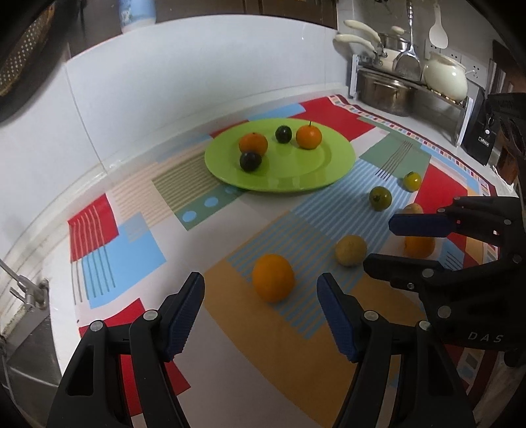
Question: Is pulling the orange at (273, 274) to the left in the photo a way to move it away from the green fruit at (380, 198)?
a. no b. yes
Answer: b.

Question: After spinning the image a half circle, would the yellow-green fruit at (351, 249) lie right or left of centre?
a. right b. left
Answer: b.

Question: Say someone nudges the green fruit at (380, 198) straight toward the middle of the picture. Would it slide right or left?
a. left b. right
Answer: a.

